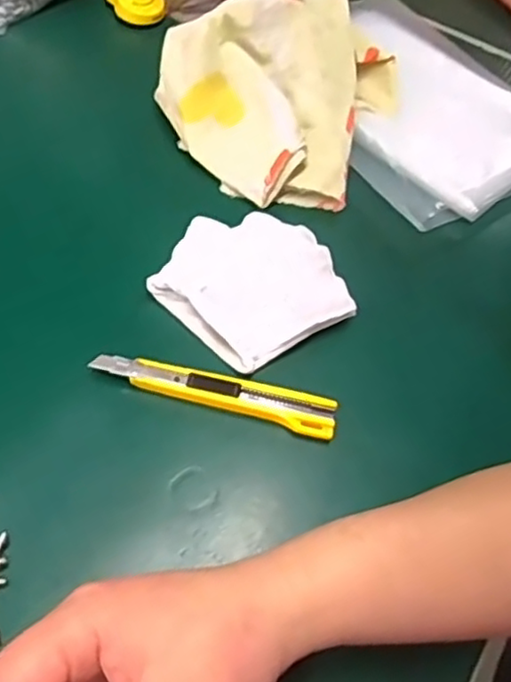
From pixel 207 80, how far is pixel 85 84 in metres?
0.132

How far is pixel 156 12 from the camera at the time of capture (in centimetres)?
57.4

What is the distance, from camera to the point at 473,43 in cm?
63.5

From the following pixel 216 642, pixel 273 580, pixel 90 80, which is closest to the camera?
pixel 216 642

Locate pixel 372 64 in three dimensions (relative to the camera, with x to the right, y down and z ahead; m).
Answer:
(0.092, -0.217, 0.534)

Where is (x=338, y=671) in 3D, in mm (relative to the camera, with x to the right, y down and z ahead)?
(36, 144, 296)

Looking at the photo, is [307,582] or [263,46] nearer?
[307,582]

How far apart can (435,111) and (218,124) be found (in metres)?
0.178

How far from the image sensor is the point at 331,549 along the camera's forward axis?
0.265 metres

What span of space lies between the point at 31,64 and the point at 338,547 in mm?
485

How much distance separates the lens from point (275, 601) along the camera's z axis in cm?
24.4

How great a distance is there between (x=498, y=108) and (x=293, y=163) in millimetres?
201

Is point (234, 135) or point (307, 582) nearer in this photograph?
point (307, 582)

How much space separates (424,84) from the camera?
54.9cm

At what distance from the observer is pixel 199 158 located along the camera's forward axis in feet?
1.572

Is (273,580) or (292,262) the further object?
(292,262)

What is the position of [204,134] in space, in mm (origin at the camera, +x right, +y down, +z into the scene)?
(-36, -147, 482)

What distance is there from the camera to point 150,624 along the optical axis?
22.5 centimetres

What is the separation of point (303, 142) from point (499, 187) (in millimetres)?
148

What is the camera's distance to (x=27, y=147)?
536 mm

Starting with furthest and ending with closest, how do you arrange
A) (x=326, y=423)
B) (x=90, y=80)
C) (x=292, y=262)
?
(x=90, y=80), (x=292, y=262), (x=326, y=423)

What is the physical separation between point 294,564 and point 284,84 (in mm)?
363

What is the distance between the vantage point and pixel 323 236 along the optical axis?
47.2 centimetres
